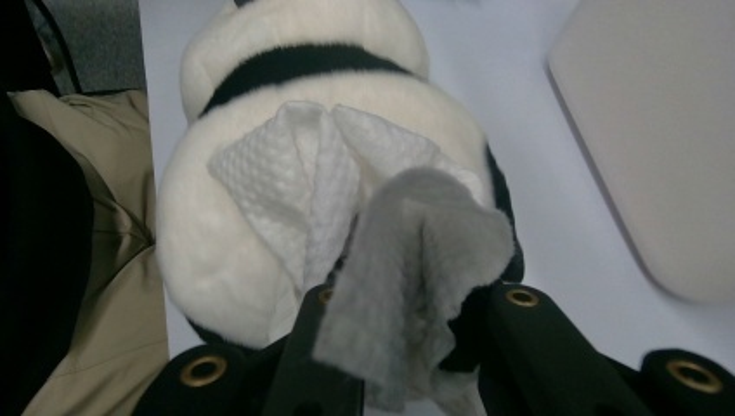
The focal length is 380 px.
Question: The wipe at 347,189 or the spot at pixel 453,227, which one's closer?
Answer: The spot at pixel 453,227.

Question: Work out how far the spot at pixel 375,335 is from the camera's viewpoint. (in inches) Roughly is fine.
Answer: ~3 inches.

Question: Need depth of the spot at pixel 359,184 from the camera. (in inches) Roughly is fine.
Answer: ~4 inches.

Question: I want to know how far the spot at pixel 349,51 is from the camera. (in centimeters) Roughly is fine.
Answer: ~17 centimeters.

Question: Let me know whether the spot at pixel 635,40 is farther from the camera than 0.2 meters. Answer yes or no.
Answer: Yes.

